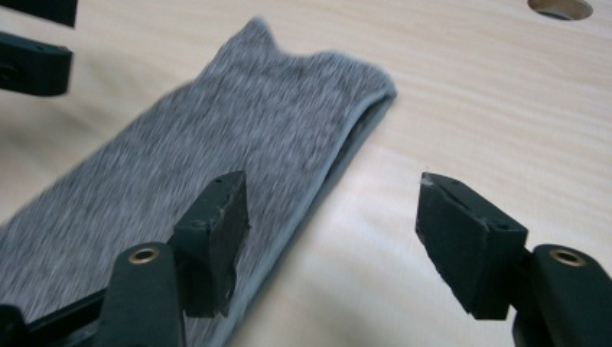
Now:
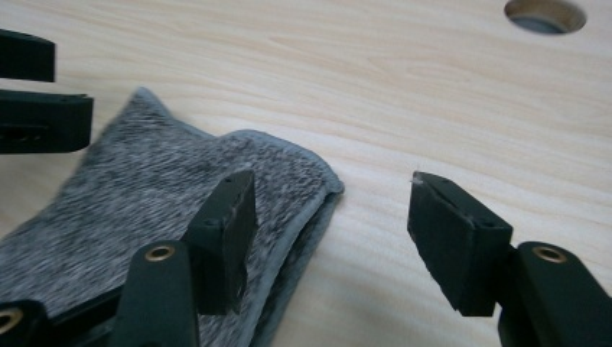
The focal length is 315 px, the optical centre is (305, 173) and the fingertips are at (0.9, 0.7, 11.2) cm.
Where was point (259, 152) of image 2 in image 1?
[339, 64]
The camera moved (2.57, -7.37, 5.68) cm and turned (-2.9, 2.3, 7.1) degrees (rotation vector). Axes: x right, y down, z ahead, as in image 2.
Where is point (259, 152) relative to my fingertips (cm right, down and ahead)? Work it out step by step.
Same point in image 1: (339, 64)
Lens distortion: small
Corrected for the turn = (339, 64) rotated by (2.9, -2.3, -7.1) degrees = (312, 44)
Shift in y = 44 - 152 = -108 px
Pixels from centre = 44 - 173 = -129 px
Depth = (focal length * move down - pixels from centre * move ahead) / shift = (315 * (-7.37) - (-129) * 5.68) / (-108) = (-2321.55 - (-732.72)) / (-108) = -1588.83 / (-108) = 14.7 cm
Right of the camera = (x - centre x) * depth / focal length = (259 - 305) * 14.7 / 315 = -2.1 cm
Down from the camera = (y - centre y) * depth / focal length = (152 - 173) * 14.7 / 315 = -1.0 cm
Offset = (right, down, depth) - fingertips = (-2.1, -1.0, 14.7) - (0.9, 0.7, 11.2) = (-3.0, -1.7, 3.5) cm
Would the fingertips close on that exact spot? no
